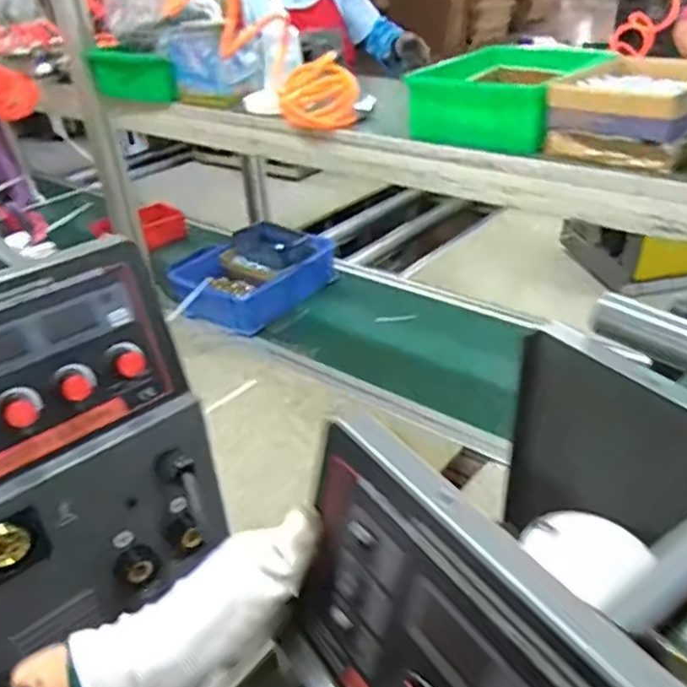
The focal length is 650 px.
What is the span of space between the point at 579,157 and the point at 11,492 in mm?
624

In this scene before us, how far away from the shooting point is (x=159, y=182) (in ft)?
7.95

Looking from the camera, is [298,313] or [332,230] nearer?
[298,313]

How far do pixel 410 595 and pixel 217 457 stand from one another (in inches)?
27.68

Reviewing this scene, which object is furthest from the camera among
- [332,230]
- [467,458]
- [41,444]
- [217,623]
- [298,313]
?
[332,230]

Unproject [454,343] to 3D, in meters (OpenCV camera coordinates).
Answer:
(0.210, -0.001, 1.221)

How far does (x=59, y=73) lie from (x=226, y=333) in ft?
1.91

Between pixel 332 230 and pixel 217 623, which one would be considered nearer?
pixel 217 623

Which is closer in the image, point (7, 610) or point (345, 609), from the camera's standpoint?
point (345, 609)

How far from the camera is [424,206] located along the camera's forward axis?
1903mm

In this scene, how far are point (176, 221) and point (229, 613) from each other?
1514 mm

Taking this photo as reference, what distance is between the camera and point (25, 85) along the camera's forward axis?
46.13 inches

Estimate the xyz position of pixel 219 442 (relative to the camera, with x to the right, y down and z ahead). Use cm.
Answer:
(-17.7, 14.3, 93.8)

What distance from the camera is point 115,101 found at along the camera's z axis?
1.13 metres

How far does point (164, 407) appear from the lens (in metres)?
0.57

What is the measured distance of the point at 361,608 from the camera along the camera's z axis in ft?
1.03

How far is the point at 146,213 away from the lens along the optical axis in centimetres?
163.3

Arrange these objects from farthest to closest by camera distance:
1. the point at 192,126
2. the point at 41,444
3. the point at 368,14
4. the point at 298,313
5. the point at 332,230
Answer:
1. the point at 368,14
2. the point at 332,230
3. the point at 298,313
4. the point at 192,126
5. the point at 41,444

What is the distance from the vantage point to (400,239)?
1719mm

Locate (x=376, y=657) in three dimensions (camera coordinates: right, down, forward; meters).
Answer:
(0.016, 0.151, 0.310)

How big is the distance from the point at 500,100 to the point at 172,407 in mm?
499

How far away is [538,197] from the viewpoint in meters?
0.73

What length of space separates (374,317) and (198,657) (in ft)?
3.07
